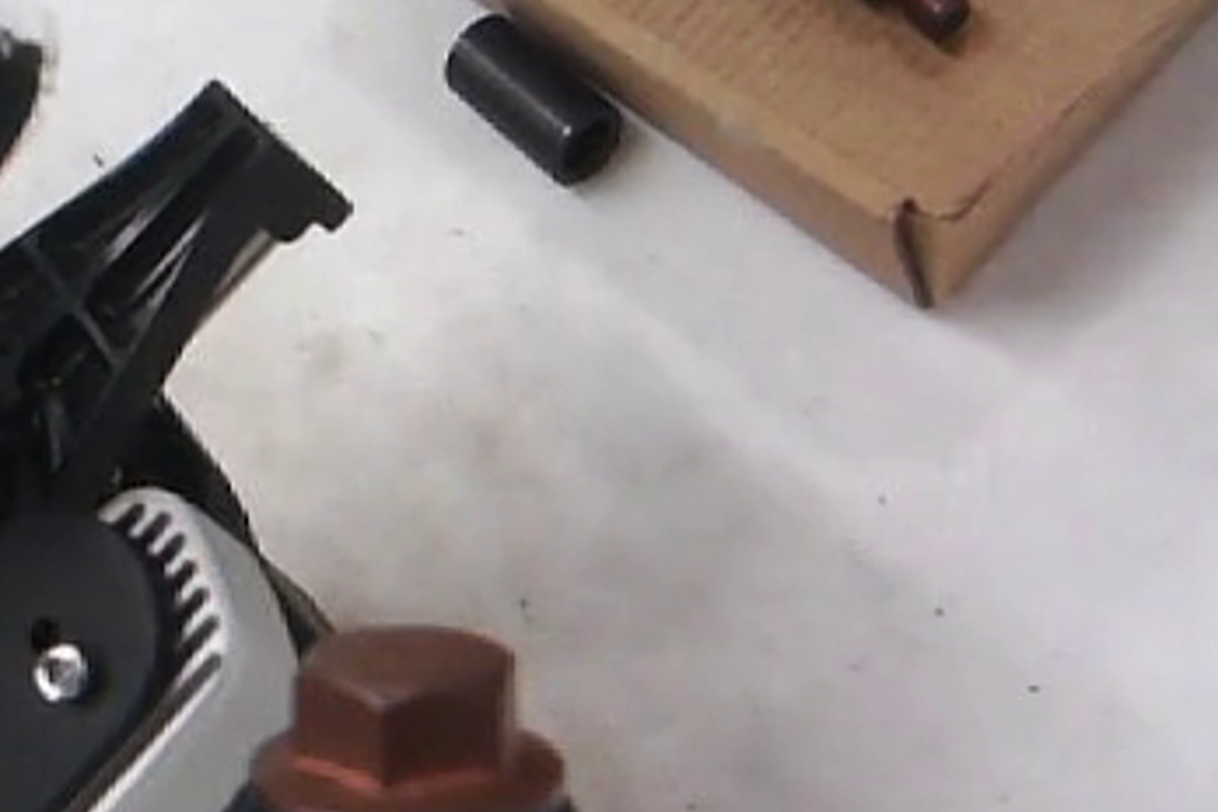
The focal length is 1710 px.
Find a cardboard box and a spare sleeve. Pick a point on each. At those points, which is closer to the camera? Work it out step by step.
Cardboard box: at (789, 159), depth ≈ 27.3 cm
Spare sleeve: at (533, 96), depth ≈ 32.2 cm
Compare the depths: 27.3 < 32.2
Answer: cardboard box
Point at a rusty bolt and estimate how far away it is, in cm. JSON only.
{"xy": [404, 747], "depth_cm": 10.4}
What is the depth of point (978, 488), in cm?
28.6
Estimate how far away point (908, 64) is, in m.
0.314
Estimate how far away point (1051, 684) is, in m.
0.272
